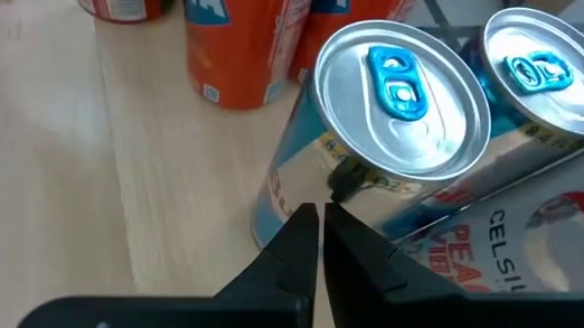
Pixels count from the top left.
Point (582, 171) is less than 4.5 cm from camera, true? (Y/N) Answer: N
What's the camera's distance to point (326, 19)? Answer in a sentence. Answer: It's 19.6 cm away.
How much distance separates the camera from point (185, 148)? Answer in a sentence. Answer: The camera is 22.2 cm from point (185, 148).
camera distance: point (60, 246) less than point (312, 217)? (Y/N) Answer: N
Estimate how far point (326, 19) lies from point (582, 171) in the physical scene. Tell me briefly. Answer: Approximately 13.9 cm.
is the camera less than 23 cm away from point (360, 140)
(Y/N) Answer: Y
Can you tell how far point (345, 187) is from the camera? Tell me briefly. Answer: Looks like 10.3 cm.
